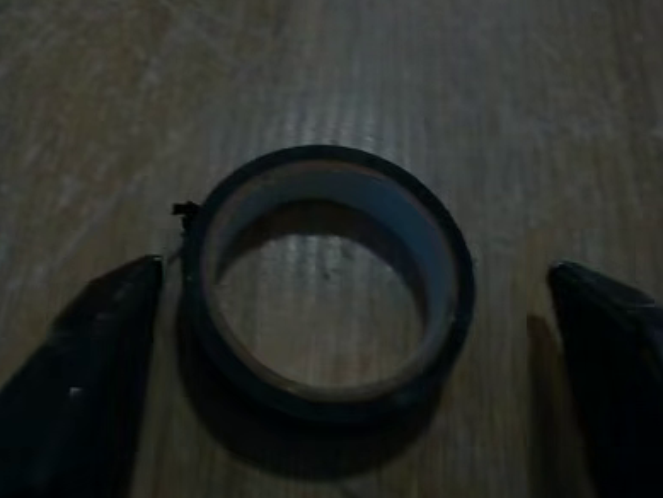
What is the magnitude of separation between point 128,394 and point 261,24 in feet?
0.266

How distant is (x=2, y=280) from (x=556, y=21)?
0.123m

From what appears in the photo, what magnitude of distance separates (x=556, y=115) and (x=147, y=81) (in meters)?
0.081

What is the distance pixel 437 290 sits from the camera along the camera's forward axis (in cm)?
11.3

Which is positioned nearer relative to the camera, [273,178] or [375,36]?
[273,178]

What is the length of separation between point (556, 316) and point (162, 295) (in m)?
0.064

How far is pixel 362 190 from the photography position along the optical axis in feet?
0.391

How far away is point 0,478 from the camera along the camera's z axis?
0.064m

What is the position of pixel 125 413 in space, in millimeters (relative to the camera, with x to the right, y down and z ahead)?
(-28, 22, 91)

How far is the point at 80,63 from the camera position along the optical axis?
0.129 metres

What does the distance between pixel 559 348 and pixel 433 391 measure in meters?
0.023

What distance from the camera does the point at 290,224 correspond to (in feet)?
0.392

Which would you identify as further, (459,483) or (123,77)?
(123,77)

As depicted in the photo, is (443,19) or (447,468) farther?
(443,19)

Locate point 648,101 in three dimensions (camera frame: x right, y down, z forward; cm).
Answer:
(6.6, -3.1, 14.1)

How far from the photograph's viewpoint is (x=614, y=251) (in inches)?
4.91

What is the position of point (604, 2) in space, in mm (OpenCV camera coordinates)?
(62, -56, 152)

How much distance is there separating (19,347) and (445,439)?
6.8 cm

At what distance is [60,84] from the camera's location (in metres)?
0.126

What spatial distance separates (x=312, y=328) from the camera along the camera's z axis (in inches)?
4.41

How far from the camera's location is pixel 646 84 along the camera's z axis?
143 millimetres
